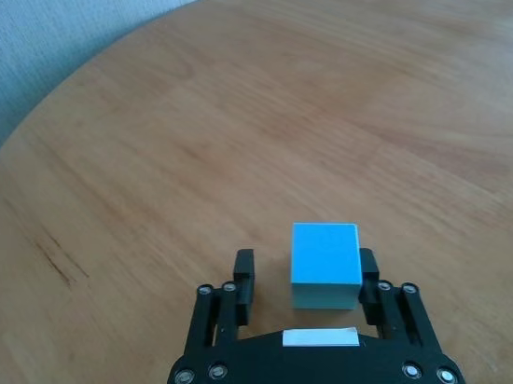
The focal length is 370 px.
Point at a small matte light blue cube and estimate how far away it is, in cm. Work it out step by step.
Pixel: (324, 265)
Edge pixels: (326, 223), (326, 308)
Size in pixels = 308 − 223 = 85 px
Real size ≈ 4.0 cm
Depth = focal length × real size / size in pixels = 370 × 4.0 / 85 = 17.4 cm
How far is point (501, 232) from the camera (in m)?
0.20
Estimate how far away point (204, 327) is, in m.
0.13
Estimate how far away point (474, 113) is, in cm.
26.1
